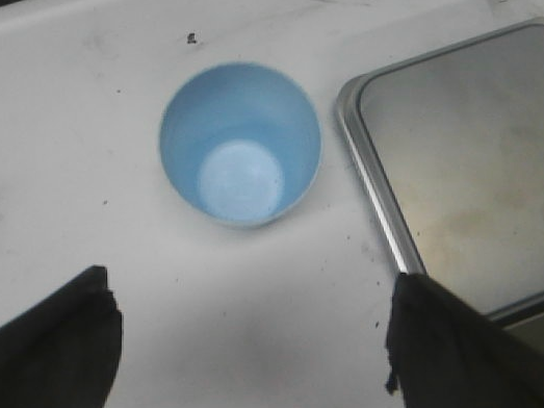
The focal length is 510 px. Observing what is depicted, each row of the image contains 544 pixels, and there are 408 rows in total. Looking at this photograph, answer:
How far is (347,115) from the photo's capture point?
0.293m

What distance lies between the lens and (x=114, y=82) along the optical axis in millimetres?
320

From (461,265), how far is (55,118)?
0.823ft

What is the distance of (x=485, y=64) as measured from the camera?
292mm

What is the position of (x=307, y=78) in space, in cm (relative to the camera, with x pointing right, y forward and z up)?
(2.3, 32.8, 8.1)

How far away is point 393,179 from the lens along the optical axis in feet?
0.907

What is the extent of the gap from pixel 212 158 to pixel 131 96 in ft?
0.216

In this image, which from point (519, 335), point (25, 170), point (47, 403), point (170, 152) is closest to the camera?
point (47, 403)

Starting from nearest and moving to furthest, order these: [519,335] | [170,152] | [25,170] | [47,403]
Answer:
[47,403]
[170,152]
[519,335]
[25,170]

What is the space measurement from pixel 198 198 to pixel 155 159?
37mm

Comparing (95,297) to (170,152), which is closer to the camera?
(95,297)

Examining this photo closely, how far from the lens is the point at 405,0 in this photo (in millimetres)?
344

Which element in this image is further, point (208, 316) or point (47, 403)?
point (208, 316)

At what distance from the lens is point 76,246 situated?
29.6 centimetres

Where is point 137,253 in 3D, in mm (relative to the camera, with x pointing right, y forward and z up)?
(-78, 298, -29)

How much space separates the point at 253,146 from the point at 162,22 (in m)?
0.103

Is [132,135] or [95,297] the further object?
[132,135]

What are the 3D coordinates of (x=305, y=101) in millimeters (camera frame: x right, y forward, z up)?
(16, 240, 48)

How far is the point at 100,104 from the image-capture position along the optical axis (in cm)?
31.6

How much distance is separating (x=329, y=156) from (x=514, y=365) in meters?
0.247

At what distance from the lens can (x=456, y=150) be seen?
0.280 metres

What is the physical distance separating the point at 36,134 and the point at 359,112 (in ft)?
0.637

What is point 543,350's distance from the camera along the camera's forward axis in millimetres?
279
